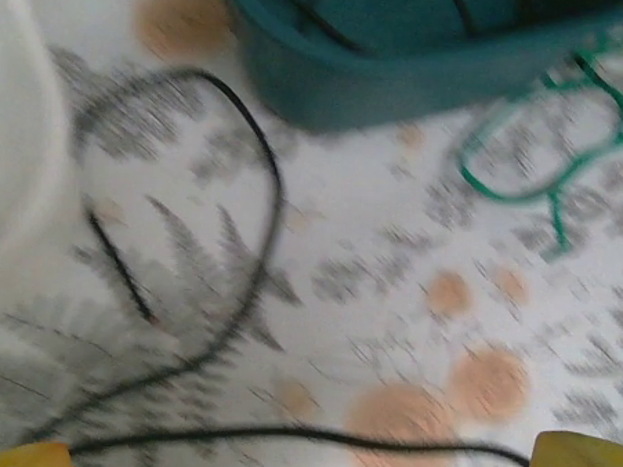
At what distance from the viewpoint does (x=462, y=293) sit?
0.21 m

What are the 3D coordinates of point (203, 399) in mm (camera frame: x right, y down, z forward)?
(-39, 60, 188)

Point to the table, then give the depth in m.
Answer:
(245, 184), 0.218 m

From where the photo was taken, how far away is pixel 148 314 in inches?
7.70

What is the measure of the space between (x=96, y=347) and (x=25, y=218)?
0.07 m

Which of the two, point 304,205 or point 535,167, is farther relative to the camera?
point 535,167

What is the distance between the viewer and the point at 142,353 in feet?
0.63

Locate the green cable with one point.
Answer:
(535,184)

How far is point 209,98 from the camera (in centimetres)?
22.8

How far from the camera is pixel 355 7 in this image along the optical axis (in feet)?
0.82

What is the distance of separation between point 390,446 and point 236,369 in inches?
2.46

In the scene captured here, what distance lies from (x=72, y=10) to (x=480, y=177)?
0.19m

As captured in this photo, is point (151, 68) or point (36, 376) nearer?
point (36, 376)

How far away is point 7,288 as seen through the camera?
191mm

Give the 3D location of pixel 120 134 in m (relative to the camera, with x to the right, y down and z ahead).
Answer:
(-0.077, -0.040, 0.217)

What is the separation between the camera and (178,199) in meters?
0.21

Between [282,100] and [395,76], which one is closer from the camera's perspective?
[395,76]

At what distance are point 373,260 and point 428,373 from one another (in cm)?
4.8

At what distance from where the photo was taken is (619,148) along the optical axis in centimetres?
24.8
